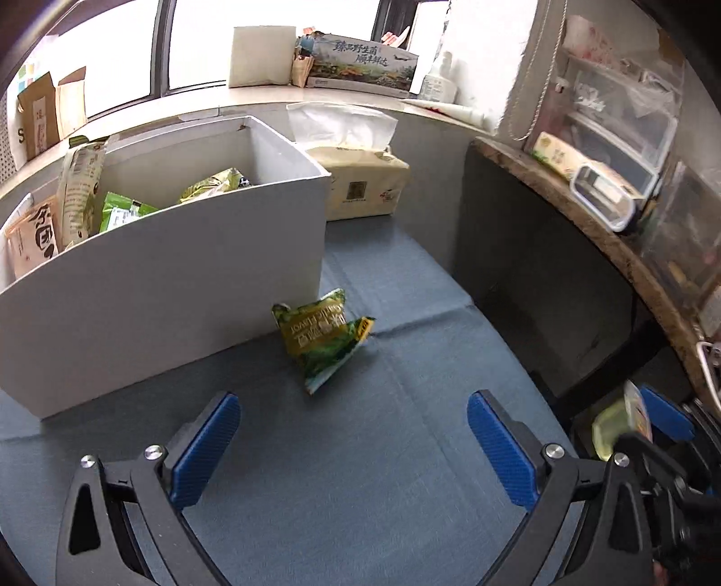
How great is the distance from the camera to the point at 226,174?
0.228 meters

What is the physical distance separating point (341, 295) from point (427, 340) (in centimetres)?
8.2

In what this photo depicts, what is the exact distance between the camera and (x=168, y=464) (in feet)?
0.192

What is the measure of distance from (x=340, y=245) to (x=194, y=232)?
19.0 centimetres

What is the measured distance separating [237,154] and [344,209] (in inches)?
5.68

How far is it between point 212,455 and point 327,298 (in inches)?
5.43

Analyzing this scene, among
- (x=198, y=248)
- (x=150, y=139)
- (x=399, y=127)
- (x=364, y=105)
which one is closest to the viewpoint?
(x=198, y=248)

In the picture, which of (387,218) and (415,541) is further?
(387,218)

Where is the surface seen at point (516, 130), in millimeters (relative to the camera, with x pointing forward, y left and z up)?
(448, -365, 411)

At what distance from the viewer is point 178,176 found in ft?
0.760

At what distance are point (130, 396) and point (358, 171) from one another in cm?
30.4

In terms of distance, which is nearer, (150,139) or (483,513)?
(483,513)

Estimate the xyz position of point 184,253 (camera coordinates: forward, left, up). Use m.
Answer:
(0.117, 0.085, 0.030)

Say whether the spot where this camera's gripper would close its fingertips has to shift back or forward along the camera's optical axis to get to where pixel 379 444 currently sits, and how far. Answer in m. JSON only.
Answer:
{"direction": "forward", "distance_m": 0.036}

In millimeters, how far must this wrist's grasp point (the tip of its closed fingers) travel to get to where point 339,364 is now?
53

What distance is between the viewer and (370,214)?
0.335m

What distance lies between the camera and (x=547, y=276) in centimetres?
92.2

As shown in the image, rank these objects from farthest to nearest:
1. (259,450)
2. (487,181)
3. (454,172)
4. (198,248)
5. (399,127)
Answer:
(487,181), (454,172), (399,127), (259,450), (198,248)

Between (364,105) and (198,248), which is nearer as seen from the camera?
(198,248)

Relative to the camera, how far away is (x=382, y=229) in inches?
12.88

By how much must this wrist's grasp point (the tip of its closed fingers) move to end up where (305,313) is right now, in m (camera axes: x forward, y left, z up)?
(0.052, 0.033, 0.034)

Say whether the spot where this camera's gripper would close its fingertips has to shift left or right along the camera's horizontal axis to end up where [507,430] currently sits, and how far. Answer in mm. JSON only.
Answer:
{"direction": "right", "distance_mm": 52}

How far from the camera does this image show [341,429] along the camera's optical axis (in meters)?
0.168

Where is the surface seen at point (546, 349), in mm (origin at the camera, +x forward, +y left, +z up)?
(1010, -845, -163)

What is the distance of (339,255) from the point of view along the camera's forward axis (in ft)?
0.916

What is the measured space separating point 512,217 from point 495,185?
0.197 meters

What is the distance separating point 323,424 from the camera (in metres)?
0.169
